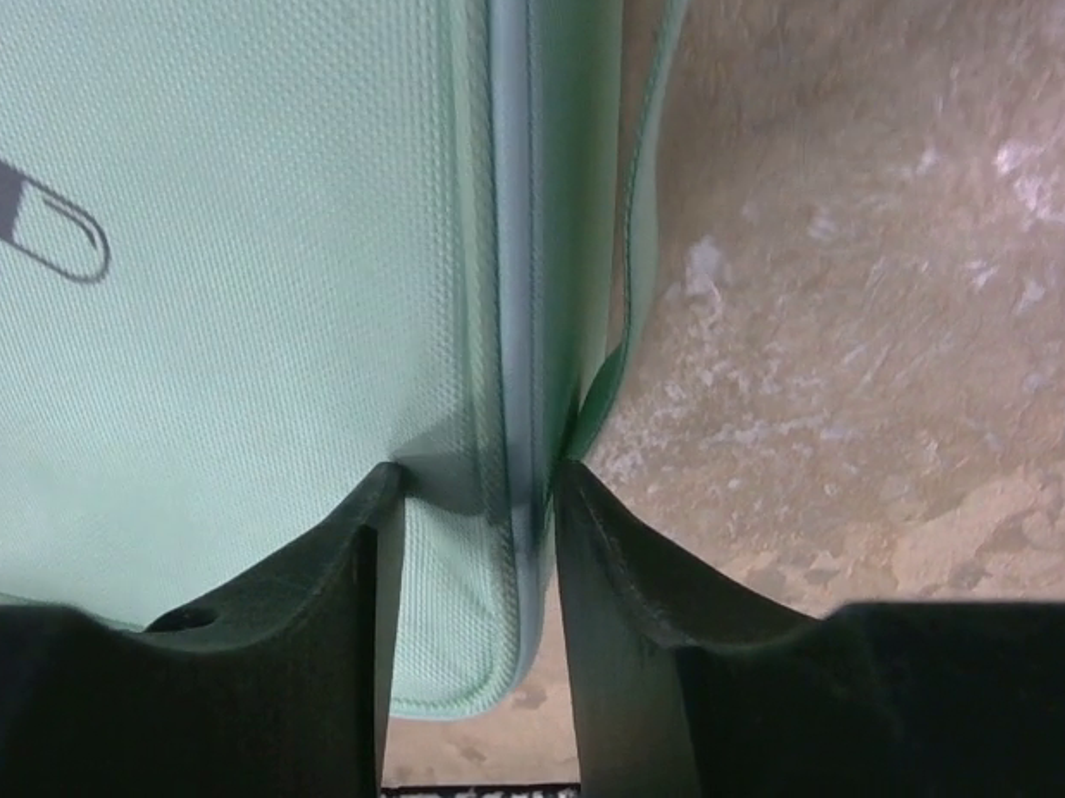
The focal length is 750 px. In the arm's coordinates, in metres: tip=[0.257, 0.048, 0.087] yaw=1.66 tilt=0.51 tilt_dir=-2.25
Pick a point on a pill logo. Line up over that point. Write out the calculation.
Pill logo: at (19, 211)
Where the gripper would land: (479, 473)
Offset right in the picture ≈ -0.089 m
Offset up in the picture ≈ 0.048 m
Picture right, in the arm's axes = (cos(yaw), sin(yaw)) = (cos(1.66), sin(1.66)) = (-0.089, 0.996)
Picture up, in the arm's axes = (-sin(yaw), cos(yaw)) = (-0.996, -0.089)
Move = offset right * picture right + offset up * picture up = -0.089 * (-0.089, 0.996) + 0.048 * (-0.996, -0.089) = (-0.040, -0.093) m
Target = tip + move = (0.257, 0.048) + (-0.040, -0.093) = (0.217, -0.045) m
Length of the move = sqrt((-0.040)^2 + (-0.093)^2) = 0.101 m
Lined up before moving (within 0.02 m)? 0.101 >= 0.02, so no
